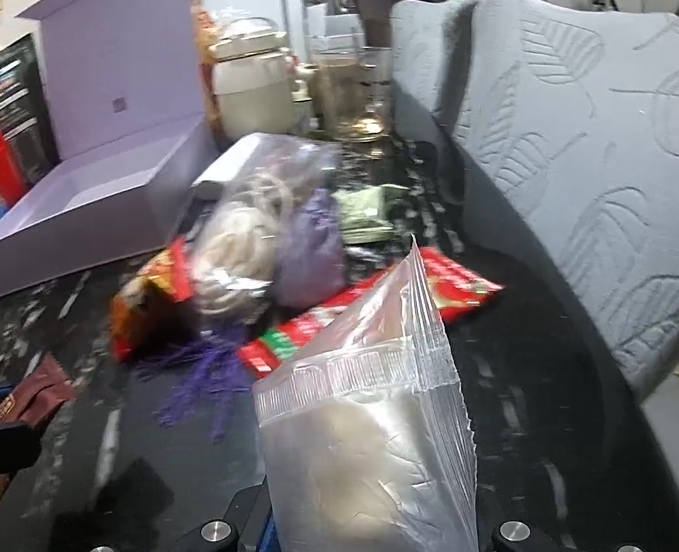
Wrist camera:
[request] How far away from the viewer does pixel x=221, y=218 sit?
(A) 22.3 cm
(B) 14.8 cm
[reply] (A) 22.3 cm
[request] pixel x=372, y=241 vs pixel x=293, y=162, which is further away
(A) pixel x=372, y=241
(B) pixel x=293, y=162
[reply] (A) pixel x=372, y=241
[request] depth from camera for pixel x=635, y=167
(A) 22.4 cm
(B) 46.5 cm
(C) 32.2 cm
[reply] (A) 22.4 cm
